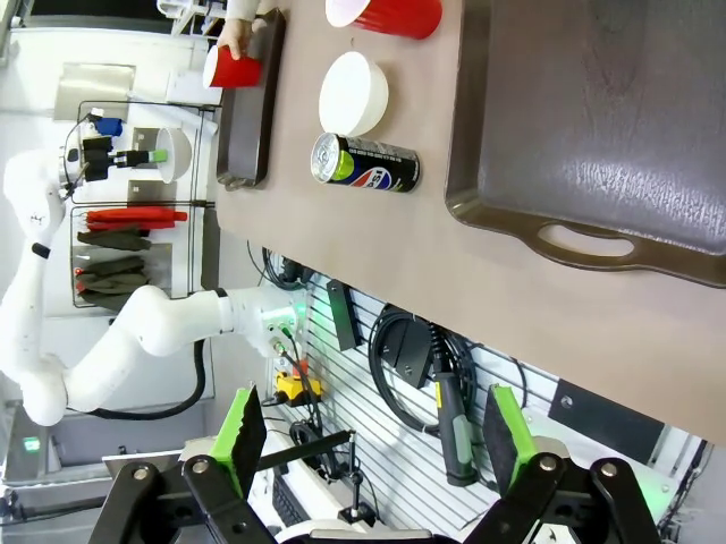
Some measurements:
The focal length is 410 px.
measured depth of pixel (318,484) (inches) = 34.6
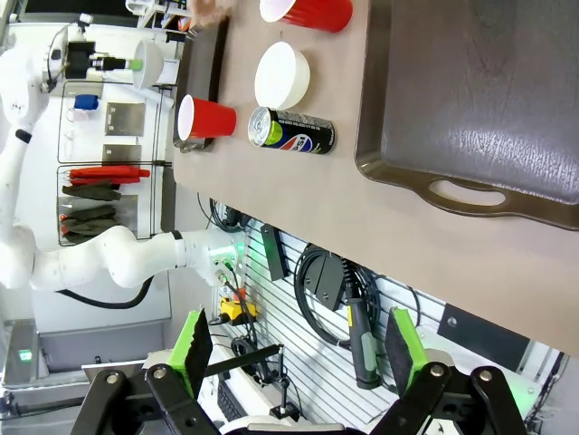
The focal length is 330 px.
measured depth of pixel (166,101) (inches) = 148.1
